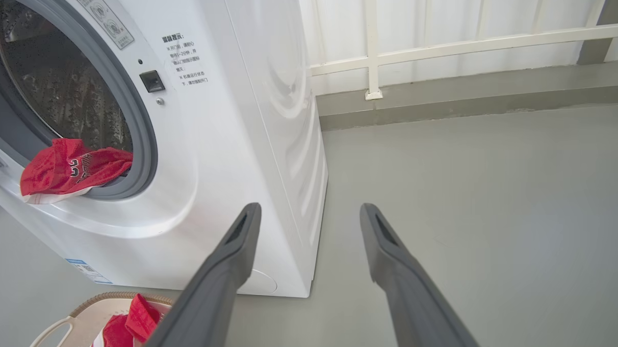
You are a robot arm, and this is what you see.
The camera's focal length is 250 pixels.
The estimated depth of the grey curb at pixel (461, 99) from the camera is 0.972 meters.
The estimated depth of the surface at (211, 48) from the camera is 0.228 meters.
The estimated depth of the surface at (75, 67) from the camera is 0.517 meters.
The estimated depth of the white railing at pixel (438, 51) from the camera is 0.987 meters.
